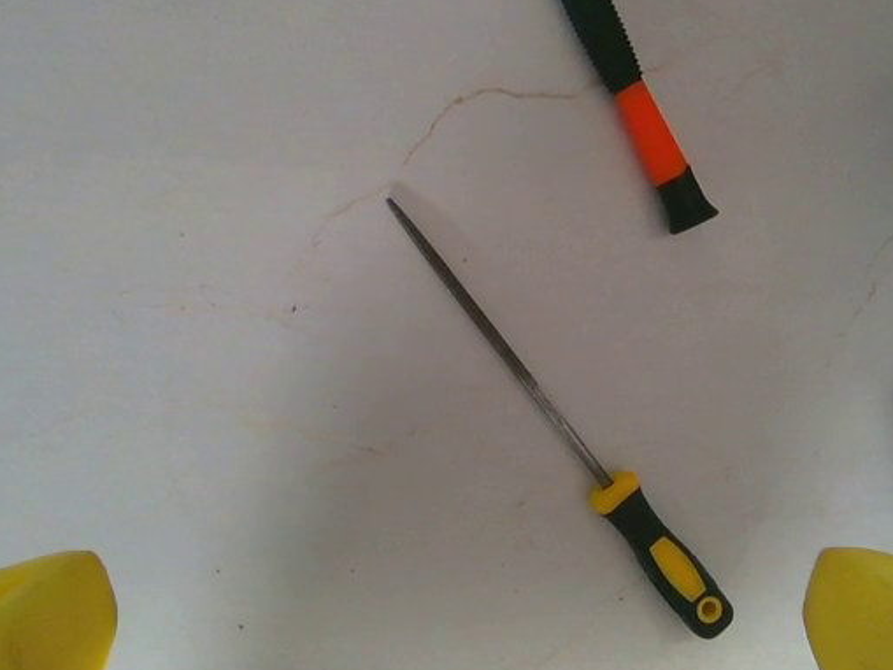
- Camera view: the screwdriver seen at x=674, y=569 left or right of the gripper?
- right
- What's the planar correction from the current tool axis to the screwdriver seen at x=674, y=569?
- 7 cm to the right, then 9 cm down
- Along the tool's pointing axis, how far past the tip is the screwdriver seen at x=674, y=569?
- about 9 cm
